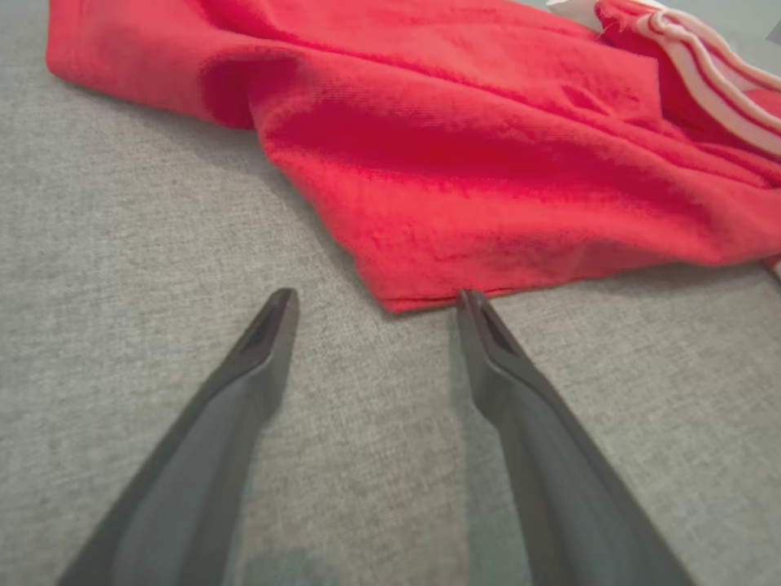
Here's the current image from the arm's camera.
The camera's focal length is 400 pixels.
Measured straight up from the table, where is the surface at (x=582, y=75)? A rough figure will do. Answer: Its height is 3 centimetres.
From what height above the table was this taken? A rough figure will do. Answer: It's 9 centimetres up.
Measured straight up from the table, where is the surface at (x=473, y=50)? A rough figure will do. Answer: Its height is 3 centimetres.
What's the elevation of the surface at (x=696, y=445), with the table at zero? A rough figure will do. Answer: It's 0 centimetres up.
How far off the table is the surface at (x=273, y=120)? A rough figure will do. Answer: Its height is 2 centimetres.
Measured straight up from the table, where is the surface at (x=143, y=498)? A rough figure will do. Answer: It's 2 centimetres up.
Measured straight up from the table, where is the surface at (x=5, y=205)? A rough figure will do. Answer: It's 0 centimetres up.
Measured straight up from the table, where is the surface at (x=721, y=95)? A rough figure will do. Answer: It's 3 centimetres up.
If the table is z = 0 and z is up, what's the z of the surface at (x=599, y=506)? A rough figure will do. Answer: Its height is 3 centimetres.
